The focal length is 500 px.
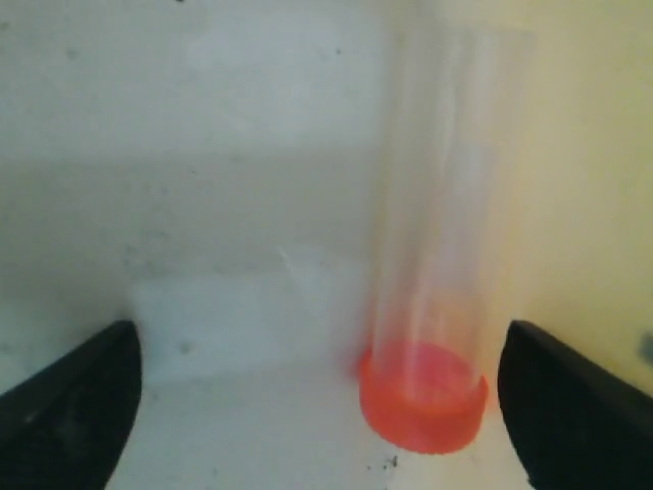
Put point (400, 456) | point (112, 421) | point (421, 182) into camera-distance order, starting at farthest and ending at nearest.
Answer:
point (400, 456), point (421, 182), point (112, 421)

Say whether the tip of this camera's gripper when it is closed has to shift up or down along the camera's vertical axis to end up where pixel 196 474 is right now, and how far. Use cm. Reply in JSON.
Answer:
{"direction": "down", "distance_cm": 3.9}

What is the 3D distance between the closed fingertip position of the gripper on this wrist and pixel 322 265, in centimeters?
2.3

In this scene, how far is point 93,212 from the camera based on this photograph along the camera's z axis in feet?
0.354

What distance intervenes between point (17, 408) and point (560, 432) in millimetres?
94

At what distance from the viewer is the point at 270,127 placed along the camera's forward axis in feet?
0.367

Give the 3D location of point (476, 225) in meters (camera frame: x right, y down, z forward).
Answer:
(0.040, 0.000, 0.132)

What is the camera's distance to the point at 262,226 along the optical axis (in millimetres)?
120

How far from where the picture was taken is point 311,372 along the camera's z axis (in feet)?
0.461

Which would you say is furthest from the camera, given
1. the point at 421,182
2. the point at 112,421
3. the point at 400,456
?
the point at 400,456

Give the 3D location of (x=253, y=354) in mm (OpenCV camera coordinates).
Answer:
(-19, 35, 133)

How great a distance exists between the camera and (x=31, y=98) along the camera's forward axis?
0.097 m

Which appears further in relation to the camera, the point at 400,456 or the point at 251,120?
the point at 400,456

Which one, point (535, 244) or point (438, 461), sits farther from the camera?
point (438, 461)

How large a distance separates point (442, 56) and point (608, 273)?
0.058 m

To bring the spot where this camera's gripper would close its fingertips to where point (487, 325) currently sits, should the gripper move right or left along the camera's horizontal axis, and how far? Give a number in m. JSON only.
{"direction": "right", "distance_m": 0.045}

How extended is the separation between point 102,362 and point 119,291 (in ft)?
0.070

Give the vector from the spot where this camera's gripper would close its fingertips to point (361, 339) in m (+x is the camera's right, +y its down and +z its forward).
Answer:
(0.011, 0.000, 0.020)

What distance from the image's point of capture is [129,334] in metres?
0.111

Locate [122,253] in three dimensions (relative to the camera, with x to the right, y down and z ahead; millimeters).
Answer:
(-45, 7, 113)

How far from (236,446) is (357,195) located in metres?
0.080

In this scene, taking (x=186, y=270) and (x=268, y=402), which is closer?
(x=186, y=270)

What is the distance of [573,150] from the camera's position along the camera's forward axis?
0.108 m

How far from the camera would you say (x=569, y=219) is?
0.110 m

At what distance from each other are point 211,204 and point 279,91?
0.030 m

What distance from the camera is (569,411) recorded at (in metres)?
0.092

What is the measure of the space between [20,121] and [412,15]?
0.272ft
